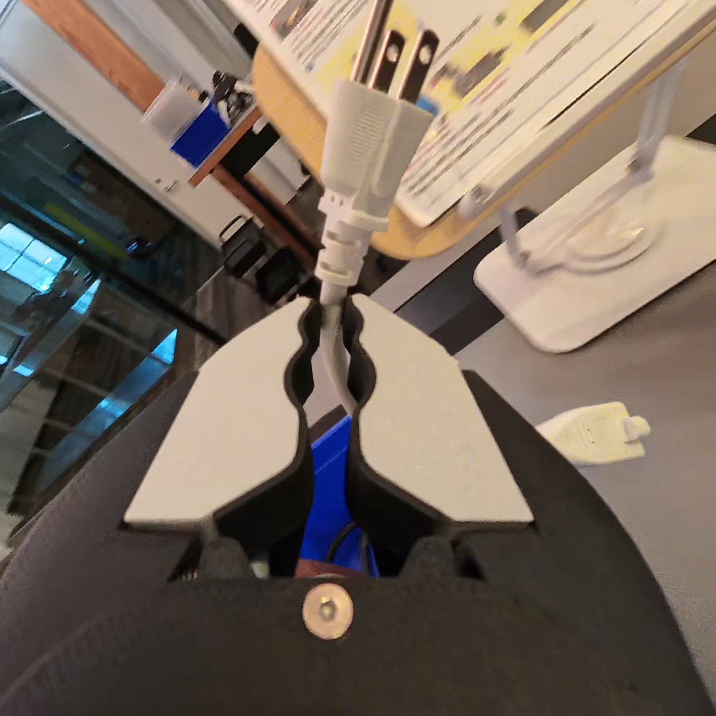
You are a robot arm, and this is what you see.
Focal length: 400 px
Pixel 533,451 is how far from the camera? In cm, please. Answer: 7.8
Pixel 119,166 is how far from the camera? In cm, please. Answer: 329.2
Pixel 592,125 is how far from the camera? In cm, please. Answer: 27.2
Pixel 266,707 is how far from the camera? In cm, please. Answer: 4.3
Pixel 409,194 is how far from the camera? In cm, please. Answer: 29.8
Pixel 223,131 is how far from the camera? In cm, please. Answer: 132.4
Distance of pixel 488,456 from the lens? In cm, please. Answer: 7.6
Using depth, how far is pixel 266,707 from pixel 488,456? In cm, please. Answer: 5.0
